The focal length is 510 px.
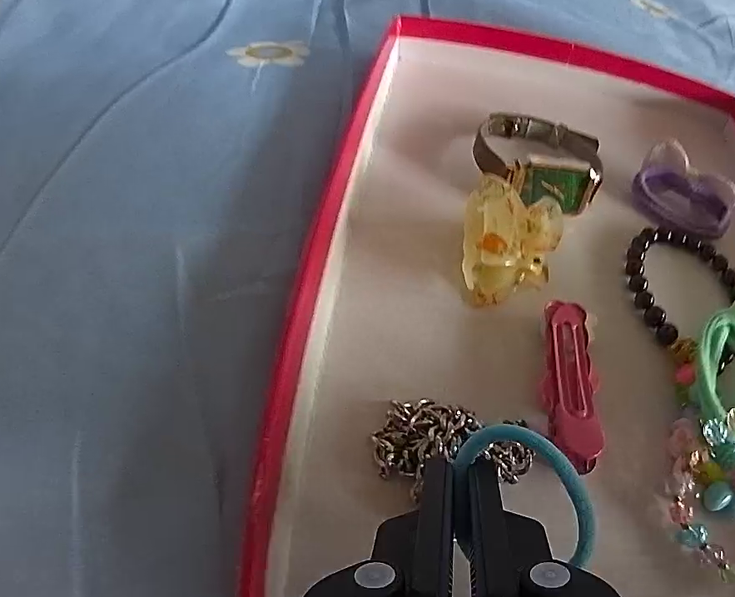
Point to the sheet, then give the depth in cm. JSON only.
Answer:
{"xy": [63, 213], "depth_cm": 17.3}

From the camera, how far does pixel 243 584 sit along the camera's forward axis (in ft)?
0.33

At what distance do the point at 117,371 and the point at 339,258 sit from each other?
0.08 meters

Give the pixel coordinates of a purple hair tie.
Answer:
(685, 193)

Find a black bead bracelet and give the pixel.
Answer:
(676, 280)

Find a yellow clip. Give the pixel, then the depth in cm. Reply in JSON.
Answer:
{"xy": [504, 251], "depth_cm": 15.9}

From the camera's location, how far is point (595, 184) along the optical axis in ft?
0.61

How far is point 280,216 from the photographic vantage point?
0.18 m

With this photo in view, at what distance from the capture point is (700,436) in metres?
0.13

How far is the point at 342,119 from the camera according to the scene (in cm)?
22.1

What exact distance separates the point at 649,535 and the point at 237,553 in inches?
4.74

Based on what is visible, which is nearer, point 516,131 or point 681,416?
point 681,416

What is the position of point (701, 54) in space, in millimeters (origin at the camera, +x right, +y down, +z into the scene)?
(237, -192, 293)

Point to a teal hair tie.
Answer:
(568, 483)

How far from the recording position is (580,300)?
175 millimetres

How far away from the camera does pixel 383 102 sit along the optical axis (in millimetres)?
235

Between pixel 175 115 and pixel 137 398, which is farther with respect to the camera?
pixel 175 115

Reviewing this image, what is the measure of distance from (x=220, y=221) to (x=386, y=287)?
0.210 feet

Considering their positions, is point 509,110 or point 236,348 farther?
point 509,110

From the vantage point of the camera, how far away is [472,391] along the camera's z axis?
6.10 inches

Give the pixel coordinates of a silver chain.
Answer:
(414, 442)

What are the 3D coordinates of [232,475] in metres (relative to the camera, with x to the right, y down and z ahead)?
(-0.039, 0.048, 0.134)

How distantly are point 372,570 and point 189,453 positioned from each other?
0.257ft
